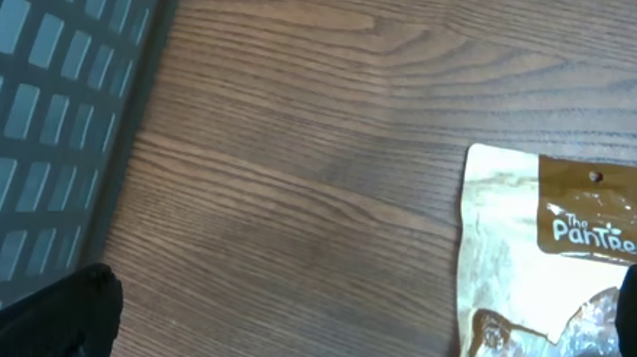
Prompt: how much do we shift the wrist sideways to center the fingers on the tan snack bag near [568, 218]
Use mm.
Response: Right 123 millimetres

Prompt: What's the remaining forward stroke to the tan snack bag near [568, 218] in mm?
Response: 158 millimetres

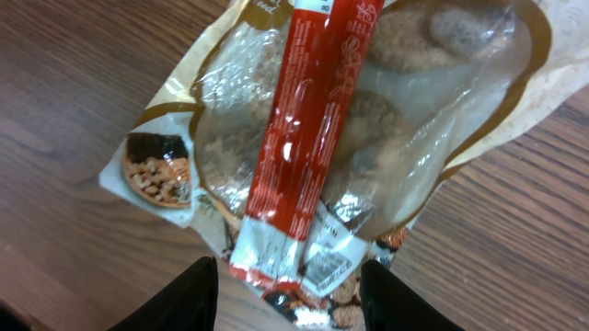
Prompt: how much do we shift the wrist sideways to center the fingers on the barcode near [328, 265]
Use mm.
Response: Right 16 millimetres

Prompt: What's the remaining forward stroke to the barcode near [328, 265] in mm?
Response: 29 millimetres

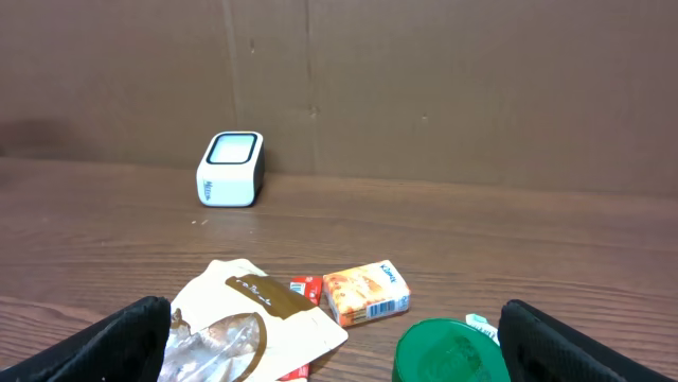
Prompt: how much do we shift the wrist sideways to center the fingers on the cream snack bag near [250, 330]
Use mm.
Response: Left 70 millimetres

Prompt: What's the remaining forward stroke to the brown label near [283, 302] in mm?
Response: 172 millimetres

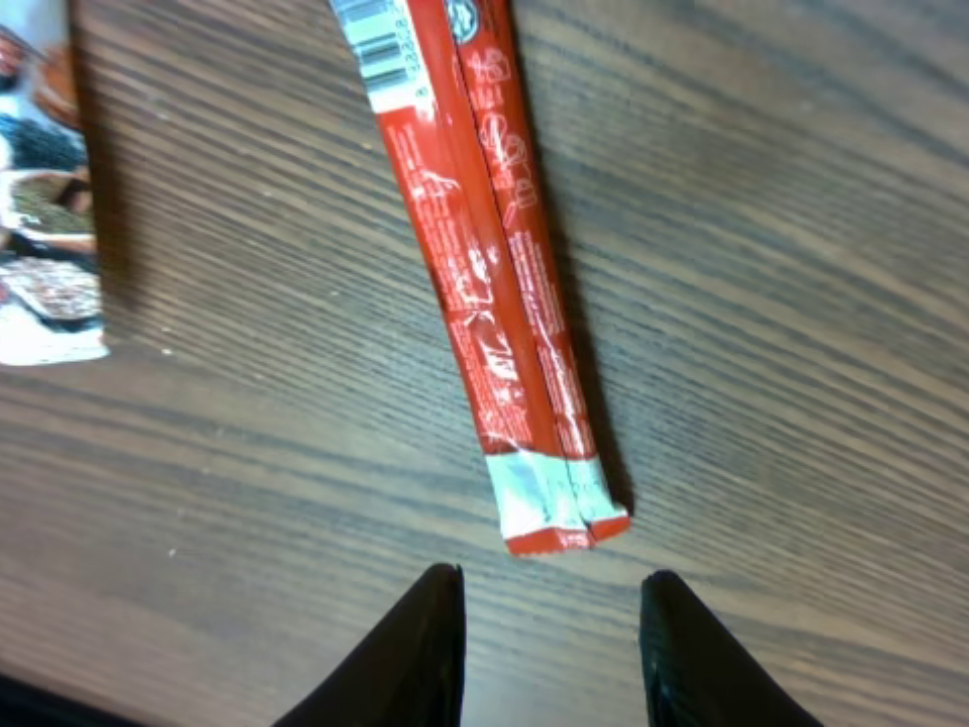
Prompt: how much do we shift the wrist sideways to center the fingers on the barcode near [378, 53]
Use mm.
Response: Left 34 millimetres

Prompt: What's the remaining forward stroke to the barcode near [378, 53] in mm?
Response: 61 millimetres

